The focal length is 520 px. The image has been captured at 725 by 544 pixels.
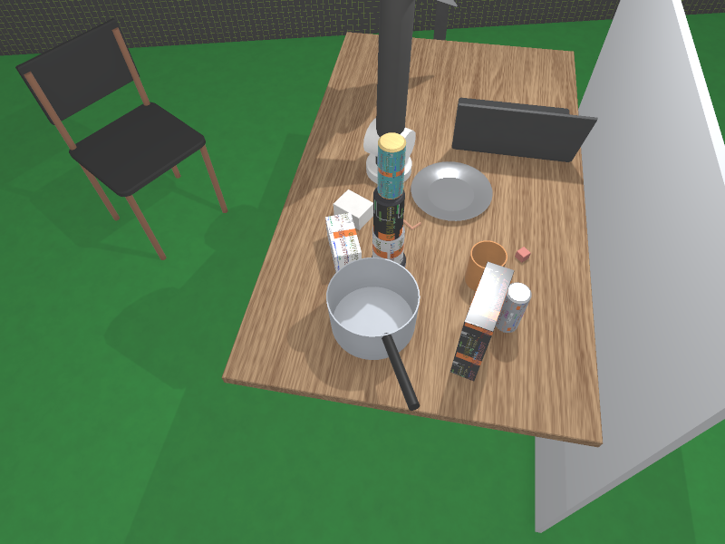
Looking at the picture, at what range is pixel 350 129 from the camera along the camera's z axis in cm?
159.4

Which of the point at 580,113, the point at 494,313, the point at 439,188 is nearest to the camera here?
the point at 494,313

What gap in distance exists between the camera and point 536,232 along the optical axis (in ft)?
4.43

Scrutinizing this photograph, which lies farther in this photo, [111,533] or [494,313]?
[111,533]

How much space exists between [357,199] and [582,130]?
1.969 ft

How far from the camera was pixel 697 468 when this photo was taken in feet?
6.14

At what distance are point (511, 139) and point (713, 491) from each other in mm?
1450

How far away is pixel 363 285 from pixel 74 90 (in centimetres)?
162.7

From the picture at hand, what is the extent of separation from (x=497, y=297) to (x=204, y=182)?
83.67 inches

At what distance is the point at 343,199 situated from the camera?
136.4cm

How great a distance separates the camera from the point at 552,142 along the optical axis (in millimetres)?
1413

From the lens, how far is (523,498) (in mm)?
1826

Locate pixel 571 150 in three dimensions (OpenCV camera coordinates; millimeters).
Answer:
(573, -332, 1435)

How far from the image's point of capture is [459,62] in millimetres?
1780

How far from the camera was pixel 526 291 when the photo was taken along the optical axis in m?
1.09

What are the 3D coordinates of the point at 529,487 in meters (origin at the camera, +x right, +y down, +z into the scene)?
(0.590, 0.760, 1.846)

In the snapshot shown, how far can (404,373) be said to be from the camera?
99.4 cm

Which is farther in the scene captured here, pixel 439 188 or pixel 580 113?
pixel 580 113

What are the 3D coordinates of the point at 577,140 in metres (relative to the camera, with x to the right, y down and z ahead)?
(0.568, -0.348, 1.380)

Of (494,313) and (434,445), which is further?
(434,445)

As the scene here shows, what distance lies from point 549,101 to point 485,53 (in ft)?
1.02

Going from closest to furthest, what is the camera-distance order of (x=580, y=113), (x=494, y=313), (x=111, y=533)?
(x=494, y=313) → (x=111, y=533) → (x=580, y=113)

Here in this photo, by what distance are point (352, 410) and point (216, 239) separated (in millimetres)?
1079
